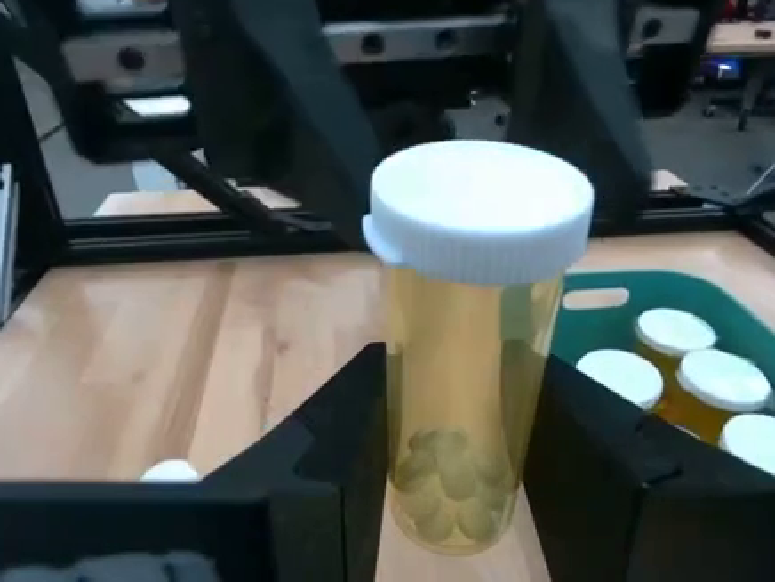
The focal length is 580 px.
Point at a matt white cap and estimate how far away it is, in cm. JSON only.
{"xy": [623, 371], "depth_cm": 31.7}
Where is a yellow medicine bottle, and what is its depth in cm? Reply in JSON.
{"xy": [477, 223], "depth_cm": 5.9}
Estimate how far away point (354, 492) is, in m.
0.063
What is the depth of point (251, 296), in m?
0.517
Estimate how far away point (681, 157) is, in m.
3.259
